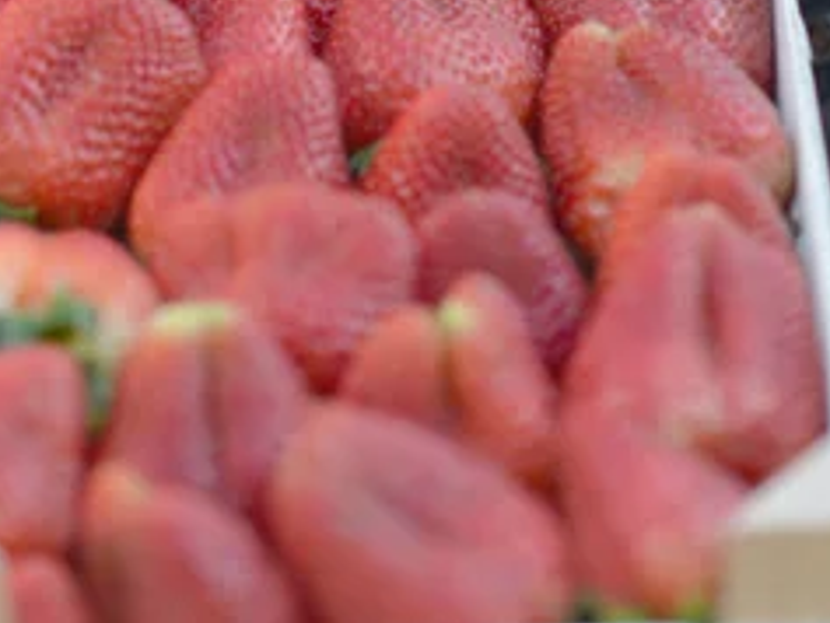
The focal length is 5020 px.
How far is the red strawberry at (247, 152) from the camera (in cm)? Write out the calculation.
Opposite edges: (126, 224), (344, 140)
Real size ~ 4.8 cm
Apparent size = sqrt((344 - 126)**2 + (224 - 140)**2) = 234 px
Depth = focal length * real size / apparent size = 5020 * 4.8 / 234 = 103.0 cm
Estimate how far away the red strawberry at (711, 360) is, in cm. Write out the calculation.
Opposite edges: (584, 327), (824, 428)
Real size ~ 5.1 cm
Apparent size = sqrt((824 - 584)**2 + (428 - 327)**2) = 260 px
Depth = focal length * real size / apparent size = 5020 * 5.1 / 260 = 98.5 cm
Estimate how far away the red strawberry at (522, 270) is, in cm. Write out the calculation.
Opposite edges: (419, 219), (583, 312)
Real size ~ 3.8 cm
Apparent size = sqrt((583 - 419)**2 + (312 - 219)**2) = 189 px
Depth = focal length * real size / apparent size = 5020 * 3.8 / 189 = 100.9 cm
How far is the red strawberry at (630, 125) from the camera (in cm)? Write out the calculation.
Opposite edges: (538, 144), (789, 144)
Real size ~ 5.2 cm
Apparent size = 789 - 538 = 251 px
Depth = focal length * real size / apparent size = 5020 * 5.2 / 251 = 104.0 cm
